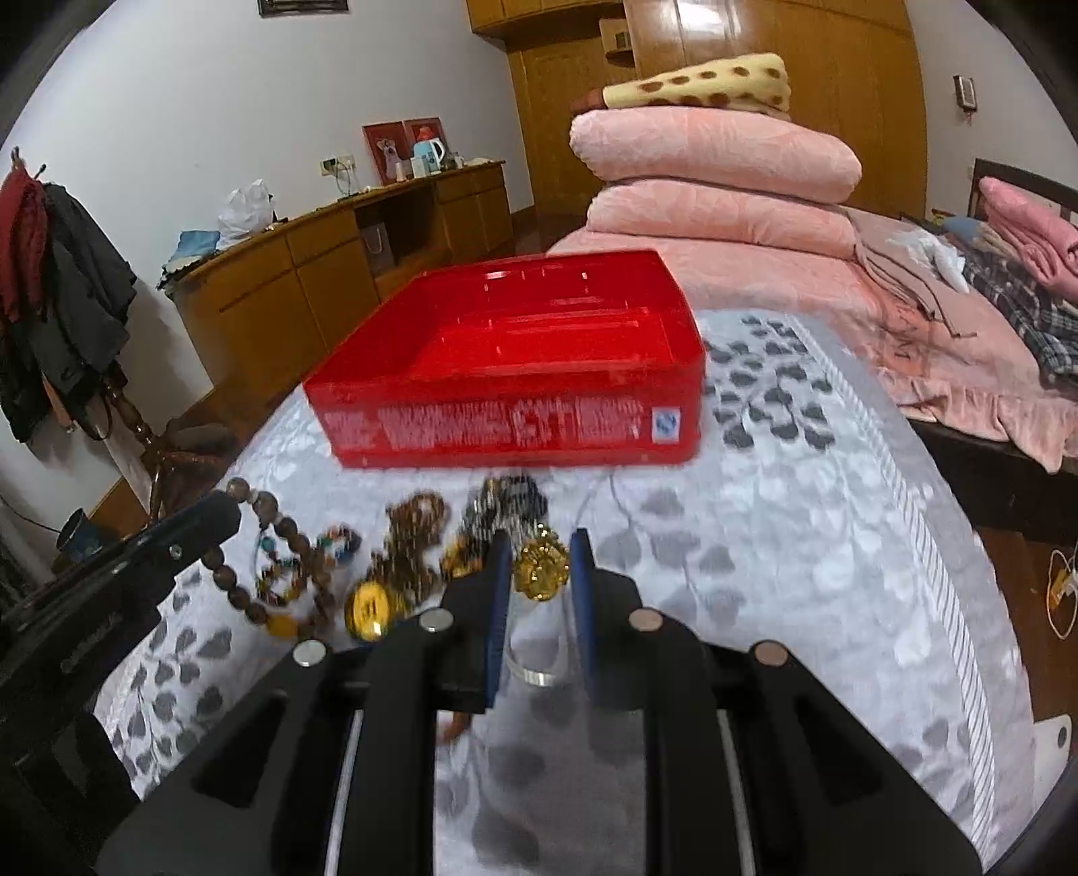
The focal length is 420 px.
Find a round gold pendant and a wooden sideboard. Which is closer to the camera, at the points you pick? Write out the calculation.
Round gold pendant: pixel (540, 570), depth: about 12.2 cm
Wooden sideboard: pixel (263, 311), depth: about 124.1 cm
Compare the depths: 12.2 < 124.1
Closer to the camera: round gold pendant
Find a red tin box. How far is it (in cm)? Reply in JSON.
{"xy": [522, 369], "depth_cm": 20.7}
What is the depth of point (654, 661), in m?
0.064
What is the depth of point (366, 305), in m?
1.692
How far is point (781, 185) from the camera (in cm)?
62.6
